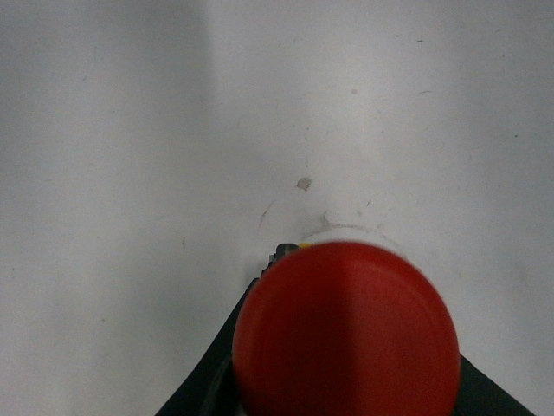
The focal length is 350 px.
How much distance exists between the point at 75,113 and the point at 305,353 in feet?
0.446

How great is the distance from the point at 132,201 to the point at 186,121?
0.037 m

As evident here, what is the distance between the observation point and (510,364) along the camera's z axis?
0.120 meters

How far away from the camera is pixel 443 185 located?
0.130m

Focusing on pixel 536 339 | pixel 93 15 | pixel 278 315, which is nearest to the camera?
pixel 278 315

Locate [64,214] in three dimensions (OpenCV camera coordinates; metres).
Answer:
(-0.086, 0.000, 0.135)

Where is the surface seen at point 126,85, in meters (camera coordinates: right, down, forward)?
(-0.064, -0.053, 0.141)

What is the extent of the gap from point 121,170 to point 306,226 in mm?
76

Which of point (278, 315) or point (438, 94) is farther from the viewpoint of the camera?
point (438, 94)

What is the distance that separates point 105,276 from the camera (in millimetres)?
131

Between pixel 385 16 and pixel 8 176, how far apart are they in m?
0.164

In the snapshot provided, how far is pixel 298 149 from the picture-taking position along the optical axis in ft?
0.439

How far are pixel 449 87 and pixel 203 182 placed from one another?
10.3 cm

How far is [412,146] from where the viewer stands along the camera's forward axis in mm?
133

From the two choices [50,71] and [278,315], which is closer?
[278,315]

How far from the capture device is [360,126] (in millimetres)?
134

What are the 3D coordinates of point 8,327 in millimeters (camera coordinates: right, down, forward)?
(-104, 42, 130)

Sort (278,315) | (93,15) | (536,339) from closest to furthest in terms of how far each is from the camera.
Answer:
(278,315) → (536,339) → (93,15)

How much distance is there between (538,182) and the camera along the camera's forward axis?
129 millimetres

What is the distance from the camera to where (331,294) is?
0.061 m

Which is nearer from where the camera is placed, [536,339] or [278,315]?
[278,315]

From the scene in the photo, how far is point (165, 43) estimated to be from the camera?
142mm

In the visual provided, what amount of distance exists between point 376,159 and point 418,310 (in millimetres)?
82
